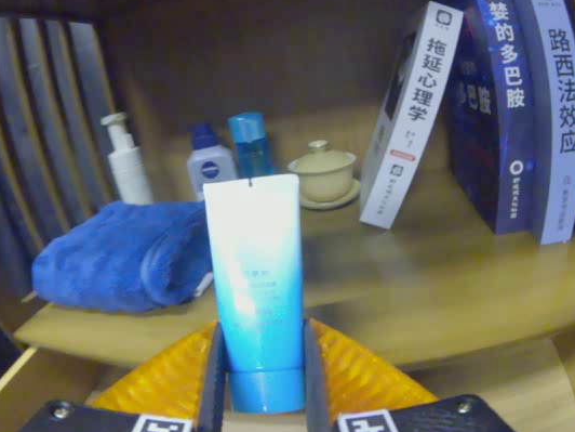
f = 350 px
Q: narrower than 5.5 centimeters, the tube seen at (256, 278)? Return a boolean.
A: true
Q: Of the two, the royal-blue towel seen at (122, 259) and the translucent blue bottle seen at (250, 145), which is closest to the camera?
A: royal-blue towel
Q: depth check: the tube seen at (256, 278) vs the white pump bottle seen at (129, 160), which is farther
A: white pump bottle
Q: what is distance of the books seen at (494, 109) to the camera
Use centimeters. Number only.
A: 24.0
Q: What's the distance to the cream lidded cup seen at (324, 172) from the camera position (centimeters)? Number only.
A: 38.9
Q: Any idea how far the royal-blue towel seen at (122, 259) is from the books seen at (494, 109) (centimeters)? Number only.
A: 33.5
